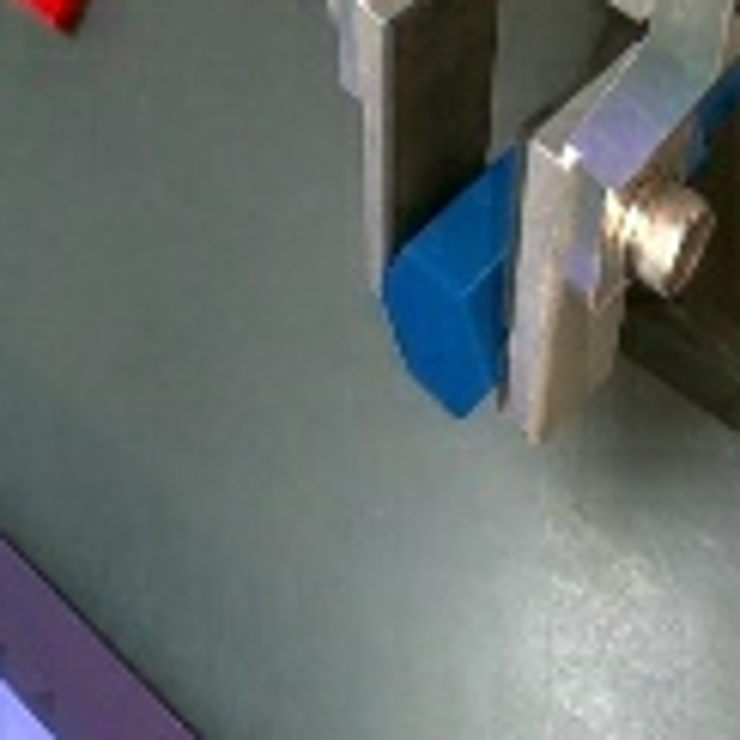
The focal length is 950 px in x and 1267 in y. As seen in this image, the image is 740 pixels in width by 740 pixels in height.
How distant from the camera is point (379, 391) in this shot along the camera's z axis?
0.25m

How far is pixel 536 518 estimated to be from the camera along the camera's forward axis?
0.23 metres

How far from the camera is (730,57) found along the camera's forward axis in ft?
0.35

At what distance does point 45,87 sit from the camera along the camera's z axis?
312mm

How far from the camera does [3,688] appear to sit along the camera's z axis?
21.5 centimetres

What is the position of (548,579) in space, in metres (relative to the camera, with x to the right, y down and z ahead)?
(0.043, 0.038, 0.223)

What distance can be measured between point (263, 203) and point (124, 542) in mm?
83

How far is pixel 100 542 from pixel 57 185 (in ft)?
0.28

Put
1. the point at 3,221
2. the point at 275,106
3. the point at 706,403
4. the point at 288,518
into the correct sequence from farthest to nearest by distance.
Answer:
the point at 3,221
the point at 275,106
the point at 288,518
the point at 706,403

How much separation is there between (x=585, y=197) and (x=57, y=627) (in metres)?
0.19

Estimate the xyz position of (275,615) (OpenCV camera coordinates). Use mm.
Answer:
(-25, 49, 250)

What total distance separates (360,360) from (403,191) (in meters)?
0.11

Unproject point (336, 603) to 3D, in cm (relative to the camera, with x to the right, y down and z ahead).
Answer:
(-0.9, 4.6, 24.4)

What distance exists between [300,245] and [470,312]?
5.11 inches

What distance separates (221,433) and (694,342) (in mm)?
138

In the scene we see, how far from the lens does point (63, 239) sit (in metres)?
0.30

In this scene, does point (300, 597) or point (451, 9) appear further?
point (300, 597)

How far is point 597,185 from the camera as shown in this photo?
4.48 inches

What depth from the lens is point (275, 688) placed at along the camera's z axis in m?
0.25

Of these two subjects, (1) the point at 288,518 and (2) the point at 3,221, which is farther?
(2) the point at 3,221

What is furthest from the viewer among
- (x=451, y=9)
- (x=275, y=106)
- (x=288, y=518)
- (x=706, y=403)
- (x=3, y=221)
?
(x=3, y=221)

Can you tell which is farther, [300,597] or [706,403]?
[300,597]

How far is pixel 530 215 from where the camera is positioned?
0.12 m
